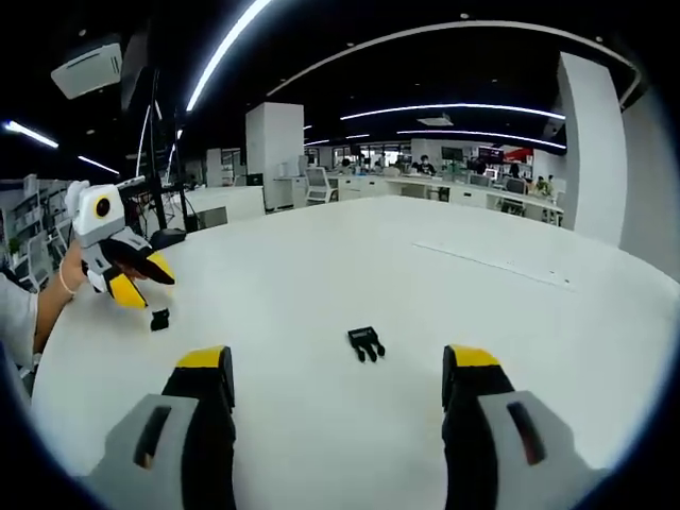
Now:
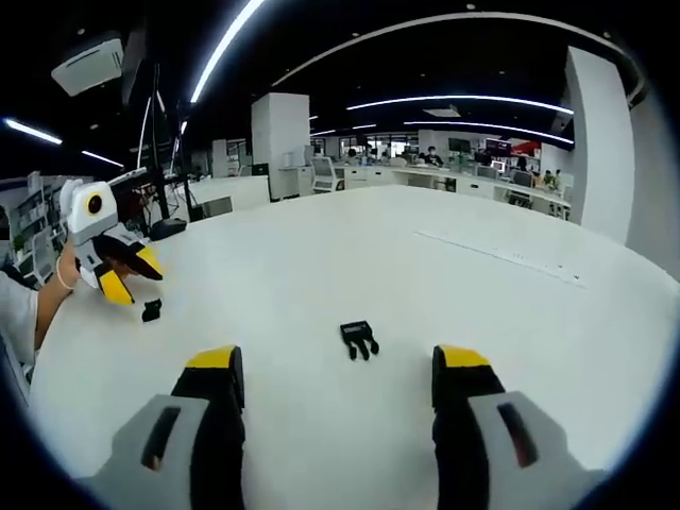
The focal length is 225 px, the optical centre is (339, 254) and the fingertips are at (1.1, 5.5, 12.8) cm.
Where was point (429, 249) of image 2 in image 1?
[426, 260]
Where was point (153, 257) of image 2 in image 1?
[164, 261]
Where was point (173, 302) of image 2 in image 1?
[178, 311]
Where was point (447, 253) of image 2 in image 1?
[443, 263]
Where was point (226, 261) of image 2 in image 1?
[228, 272]
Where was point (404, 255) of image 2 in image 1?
[402, 266]
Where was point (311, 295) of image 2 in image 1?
[316, 305]
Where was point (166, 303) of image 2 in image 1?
[173, 312]
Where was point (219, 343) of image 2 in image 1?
[210, 345]
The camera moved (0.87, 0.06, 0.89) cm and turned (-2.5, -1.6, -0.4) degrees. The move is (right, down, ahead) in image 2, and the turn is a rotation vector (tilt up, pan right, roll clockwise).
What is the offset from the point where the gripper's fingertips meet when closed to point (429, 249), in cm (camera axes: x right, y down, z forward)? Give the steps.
Match in image 1: (426, 260)
Lens distortion: small
Without the rotation = (426, 260) rotated by (2.5, 1.6, 0.4) degrees = (433, 251)
Disparity in x = 433 − 429 = 4 px, too small to triangulate
Estimated depth ≈ 27.4 cm
Right of the camera ≈ 11.7 cm
Down from the camera ≈ -0.7 cm
Offset = (right, down, depth) − fingertips = (11.7, -0.7, 27.4) − (1.1, 5.5, 12.8) = (10.6, -6.2, 14.6) cm
Is that point where the fingertips would close? no
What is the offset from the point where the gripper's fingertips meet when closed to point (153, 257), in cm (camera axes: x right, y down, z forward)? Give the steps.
Match in image 1: (164, 261)
Lens distortion: too large to triangulate
Estimated depth ≈ 19.1 cm
Right of the camera ≈ -21.2 cm
Down from the camera ≈ 0.4 cm
Offset = (right, down, depth) − fingertips = (-21.2, 0.4, 19.1) − (1.1, 5.5, 12.8) = (-22.3, -5.1, 6.3) cm
Is that point where the fingertips would close? no
